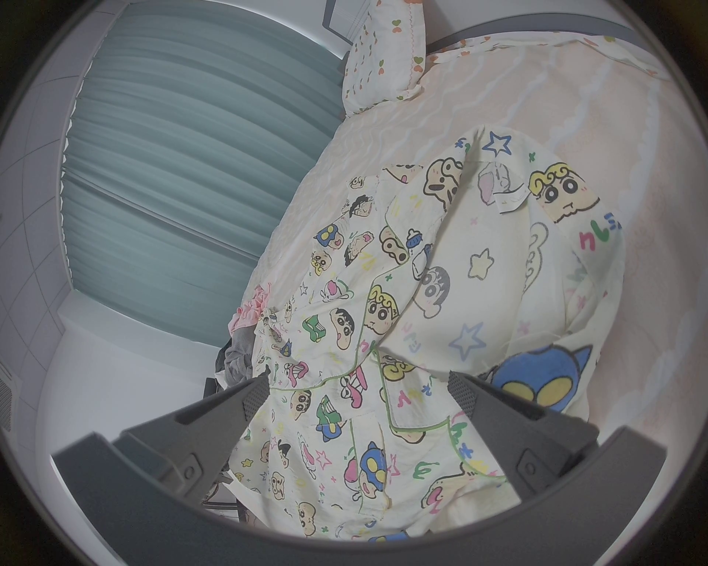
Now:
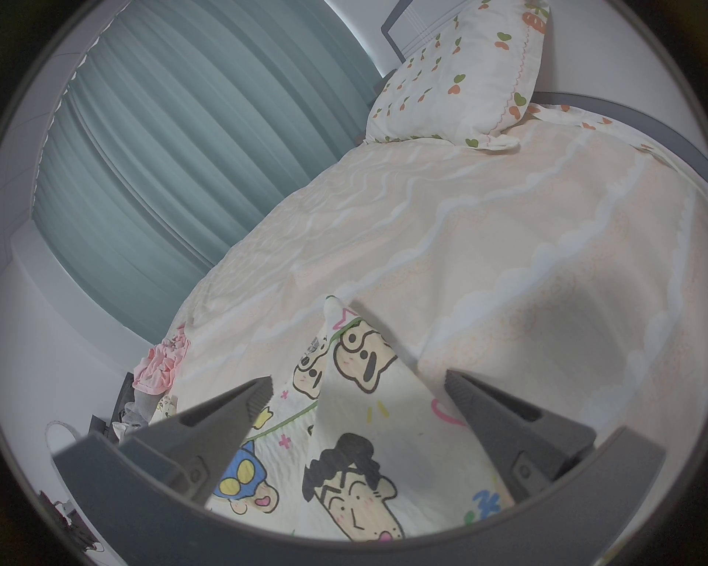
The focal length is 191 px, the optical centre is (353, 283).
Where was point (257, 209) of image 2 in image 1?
[279, 198]
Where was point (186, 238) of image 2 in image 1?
[228, 243]
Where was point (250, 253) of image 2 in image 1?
[293, 219]
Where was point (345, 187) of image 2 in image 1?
[343, 150]
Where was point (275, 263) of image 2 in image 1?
[317, 203]
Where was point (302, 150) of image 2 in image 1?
[299, 140]
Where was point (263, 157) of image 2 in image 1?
[270, 156]
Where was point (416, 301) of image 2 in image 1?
[376, 166]
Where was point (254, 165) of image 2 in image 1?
[265, 165]
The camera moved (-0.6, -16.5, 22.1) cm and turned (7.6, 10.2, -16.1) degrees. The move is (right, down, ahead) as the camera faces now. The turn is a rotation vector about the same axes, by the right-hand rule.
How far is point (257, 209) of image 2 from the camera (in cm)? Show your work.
Same point in image 1: (279, 198)
Lens distortion: too large to triangulate
Depth by eye ≈ 111.5 cm
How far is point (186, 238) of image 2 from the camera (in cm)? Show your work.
Same point in image 1: (228, 243)
Lens distortion: too large to triangulate
Depth by eye ≈ 107.6 cm
